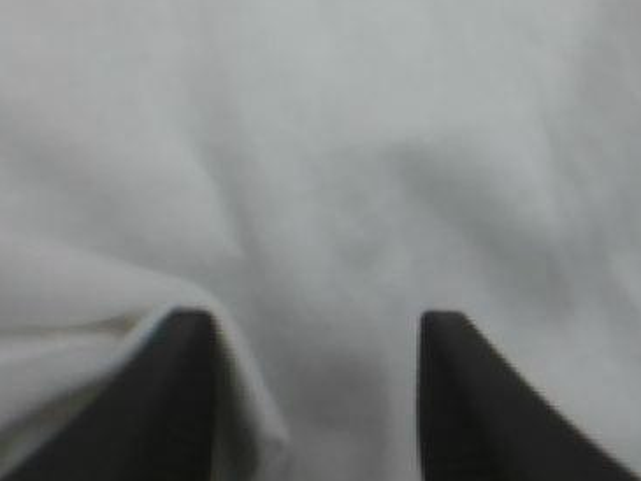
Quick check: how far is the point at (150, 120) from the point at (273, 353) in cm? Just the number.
4.2
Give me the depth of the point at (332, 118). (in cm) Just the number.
13.9
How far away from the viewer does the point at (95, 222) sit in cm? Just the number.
13.3
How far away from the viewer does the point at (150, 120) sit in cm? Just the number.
13.3
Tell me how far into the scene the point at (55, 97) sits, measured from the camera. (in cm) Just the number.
12.9
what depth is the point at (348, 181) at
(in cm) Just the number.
14.0
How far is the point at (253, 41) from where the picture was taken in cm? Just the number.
13.5
